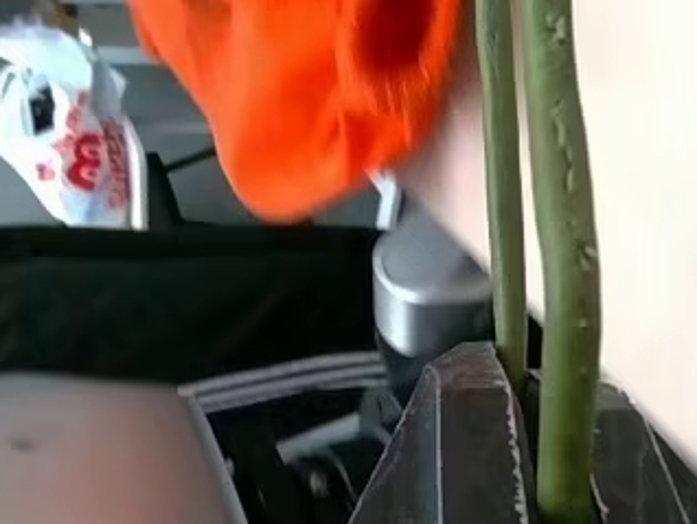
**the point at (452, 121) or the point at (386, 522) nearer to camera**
Looking at the point at (452, 121) and the point at (386, 522), the camera sits closer to the point at (386, 522).

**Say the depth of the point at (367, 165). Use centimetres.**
Seen from the camera, the point at (367, 165) lies at a depth of 19.6cm.

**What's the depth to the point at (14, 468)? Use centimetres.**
The z-distance from the camera to the point at (14, 468) is 30.1cm.

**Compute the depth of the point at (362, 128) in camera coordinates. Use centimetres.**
In this image, the depth of the point at (362, 128) is roughly 19.3cm.

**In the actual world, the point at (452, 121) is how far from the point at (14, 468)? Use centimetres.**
distance from the point at (452, 121) to the point at (14, 468) is roughly 20.3cm

